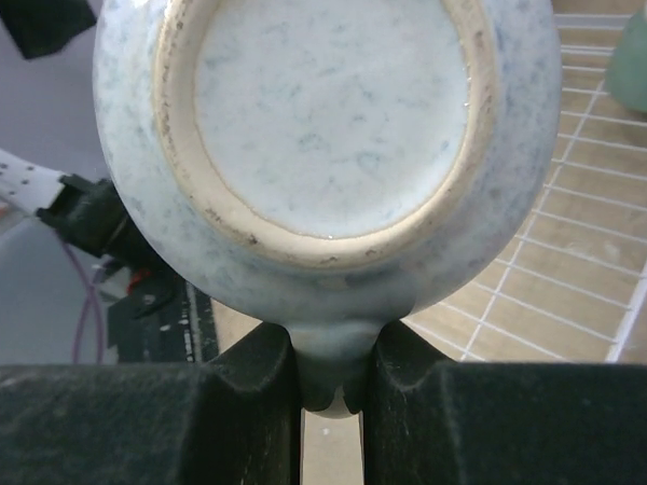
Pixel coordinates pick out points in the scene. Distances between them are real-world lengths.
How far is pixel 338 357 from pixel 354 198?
3.8cm

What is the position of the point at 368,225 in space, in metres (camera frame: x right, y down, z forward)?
(0.008, -0.003, 0.074)

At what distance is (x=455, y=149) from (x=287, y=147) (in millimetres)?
29

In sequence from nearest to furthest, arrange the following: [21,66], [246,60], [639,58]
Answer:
[246,60], [639,58], [21,66]

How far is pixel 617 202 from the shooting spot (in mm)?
354

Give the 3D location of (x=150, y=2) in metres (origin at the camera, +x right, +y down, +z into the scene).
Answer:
(-0.029, -0.040, 0.070)

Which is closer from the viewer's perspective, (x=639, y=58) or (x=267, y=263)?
(x=267, y=263)

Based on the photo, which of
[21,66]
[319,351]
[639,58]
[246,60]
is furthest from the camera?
[21,66]

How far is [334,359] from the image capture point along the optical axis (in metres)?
0.094

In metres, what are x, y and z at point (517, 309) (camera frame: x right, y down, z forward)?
(0.167, 0.058, 0.358)

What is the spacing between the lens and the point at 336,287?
0.083 metres

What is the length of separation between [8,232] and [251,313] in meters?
0.997

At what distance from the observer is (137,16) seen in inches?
2.79

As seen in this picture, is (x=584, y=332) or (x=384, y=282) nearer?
(x=384, y=282)

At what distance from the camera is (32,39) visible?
242mm

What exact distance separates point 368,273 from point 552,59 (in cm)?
5.1

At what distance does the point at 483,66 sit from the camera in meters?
0.068

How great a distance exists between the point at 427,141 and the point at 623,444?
0.171 ft

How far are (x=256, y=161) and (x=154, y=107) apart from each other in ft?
0.062

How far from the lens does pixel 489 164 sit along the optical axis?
7.4cm

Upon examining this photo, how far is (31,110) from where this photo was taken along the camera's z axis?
27.33 inches

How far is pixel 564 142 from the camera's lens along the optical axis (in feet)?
1.340
